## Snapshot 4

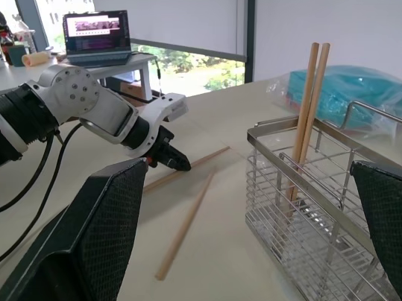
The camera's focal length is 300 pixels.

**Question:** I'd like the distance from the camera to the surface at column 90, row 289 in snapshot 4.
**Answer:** The depth is 6.2 cm.

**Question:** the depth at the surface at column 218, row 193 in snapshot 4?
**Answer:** It's 43.8 cm away.

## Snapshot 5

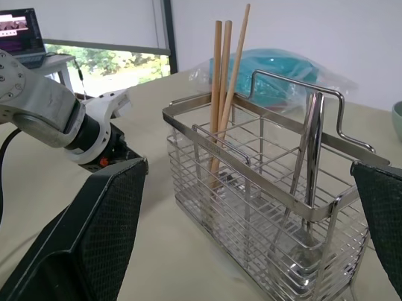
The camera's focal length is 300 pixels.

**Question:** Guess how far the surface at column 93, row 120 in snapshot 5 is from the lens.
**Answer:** The depth is 33.9 cm.

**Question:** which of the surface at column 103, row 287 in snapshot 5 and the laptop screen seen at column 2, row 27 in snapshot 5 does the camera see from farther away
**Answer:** I think the laptop screen seen at column 2, row 27 in snapshot 5.

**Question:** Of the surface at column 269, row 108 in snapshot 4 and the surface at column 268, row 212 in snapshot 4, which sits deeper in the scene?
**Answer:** The surface at column 269, row 108 in snapshot 4 is further.

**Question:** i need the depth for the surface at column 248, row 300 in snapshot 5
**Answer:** Around 26.6 cm.

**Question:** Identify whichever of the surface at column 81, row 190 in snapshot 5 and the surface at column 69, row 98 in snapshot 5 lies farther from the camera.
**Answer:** My answer is the surface at column 69, row 98 in snapshot 5.

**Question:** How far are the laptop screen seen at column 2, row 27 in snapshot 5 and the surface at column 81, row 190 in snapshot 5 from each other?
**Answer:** I'd say 153.9 cm.

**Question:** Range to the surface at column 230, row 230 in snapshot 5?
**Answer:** Its depth is about 31.7 cm.

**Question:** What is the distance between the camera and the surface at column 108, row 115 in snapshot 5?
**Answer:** Somewhere near 35.9 cm.

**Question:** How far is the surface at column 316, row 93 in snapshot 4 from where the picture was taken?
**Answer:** The depth is 30.4 cm.

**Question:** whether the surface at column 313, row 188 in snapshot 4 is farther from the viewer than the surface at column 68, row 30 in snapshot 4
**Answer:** No

